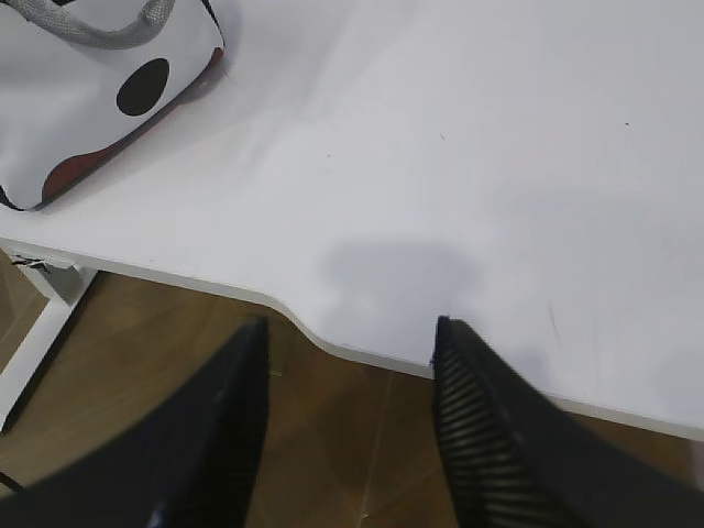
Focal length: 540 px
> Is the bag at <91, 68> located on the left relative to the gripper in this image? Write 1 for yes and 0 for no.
1
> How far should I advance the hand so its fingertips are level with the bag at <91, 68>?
roughly 11.0 in
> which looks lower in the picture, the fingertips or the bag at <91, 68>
the fingertips
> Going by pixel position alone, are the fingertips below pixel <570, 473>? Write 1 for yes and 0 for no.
0
